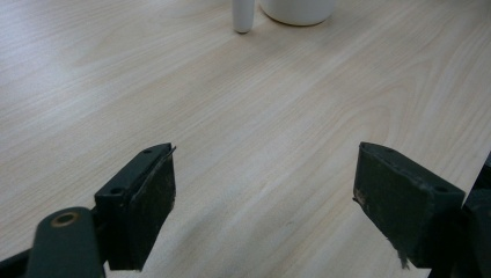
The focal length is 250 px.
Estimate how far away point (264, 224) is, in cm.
12.3
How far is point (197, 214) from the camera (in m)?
0.124
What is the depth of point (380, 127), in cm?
16.2
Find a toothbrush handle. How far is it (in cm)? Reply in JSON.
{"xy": [244, 20], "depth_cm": 20.8}
